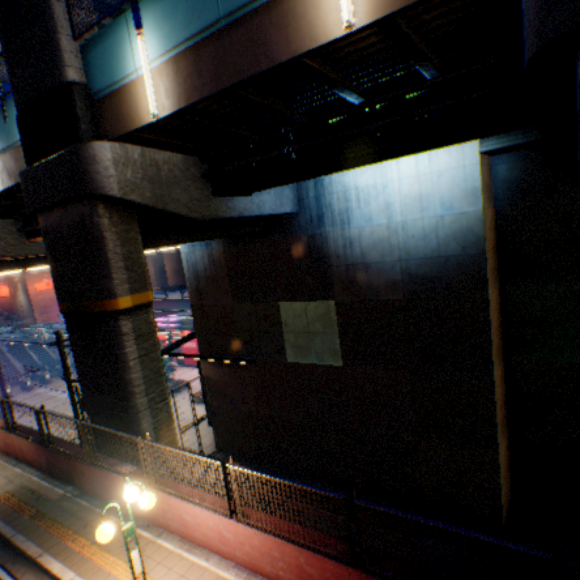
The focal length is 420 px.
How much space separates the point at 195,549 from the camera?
8.44 metres

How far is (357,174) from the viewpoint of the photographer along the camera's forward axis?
1689 cm

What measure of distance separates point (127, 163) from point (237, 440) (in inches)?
684

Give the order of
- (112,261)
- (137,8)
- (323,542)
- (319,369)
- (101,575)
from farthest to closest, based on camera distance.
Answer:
(319,369) > (112,261) > (137,8) > (101,575) > (323,542)

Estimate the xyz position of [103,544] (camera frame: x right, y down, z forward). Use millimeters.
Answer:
(-4190, 5701, 8911)

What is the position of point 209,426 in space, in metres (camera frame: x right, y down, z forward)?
(-5.60, 9.41, 28.10)

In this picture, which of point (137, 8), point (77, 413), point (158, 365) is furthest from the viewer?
point (77, 413)

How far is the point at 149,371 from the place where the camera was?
12379mm

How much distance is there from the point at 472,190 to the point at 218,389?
16.4 metres

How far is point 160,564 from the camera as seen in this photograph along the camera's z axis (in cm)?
814

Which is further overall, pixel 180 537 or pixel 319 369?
pixel 319 369

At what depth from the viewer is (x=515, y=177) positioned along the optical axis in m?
16.0

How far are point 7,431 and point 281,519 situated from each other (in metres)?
11.1

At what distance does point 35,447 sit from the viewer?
1235 cm

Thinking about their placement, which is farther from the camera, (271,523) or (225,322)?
(225,322)

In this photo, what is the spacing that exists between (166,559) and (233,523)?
190 centimetres

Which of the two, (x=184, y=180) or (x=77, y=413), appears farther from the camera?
(x=77, y=413)

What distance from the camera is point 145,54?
9.76 m

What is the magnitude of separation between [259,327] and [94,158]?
12.2m

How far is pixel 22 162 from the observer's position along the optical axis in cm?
1391

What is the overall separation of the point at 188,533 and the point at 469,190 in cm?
1345

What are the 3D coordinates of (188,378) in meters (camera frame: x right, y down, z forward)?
(-9.80, 8.48, 39.17)

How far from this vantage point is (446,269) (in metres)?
15.8
